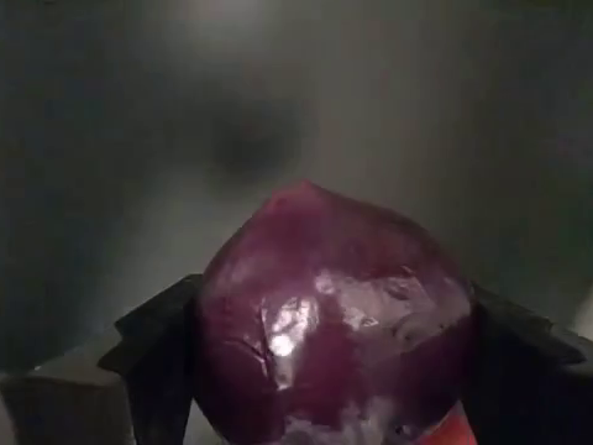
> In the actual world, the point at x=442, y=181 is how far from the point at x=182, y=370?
Straight line: 19.5 centimetres.
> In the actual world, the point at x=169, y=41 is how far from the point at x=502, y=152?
Straight line: 19.2 centimetres.
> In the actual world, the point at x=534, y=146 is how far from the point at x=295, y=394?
Straight line: 23.2 centimetres.
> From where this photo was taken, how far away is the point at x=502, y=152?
The depth is 23.8 centimetres.
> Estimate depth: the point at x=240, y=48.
It's 18.6 centimetres away.
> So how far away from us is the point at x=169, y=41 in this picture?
I'd say 17.7 centimetres.
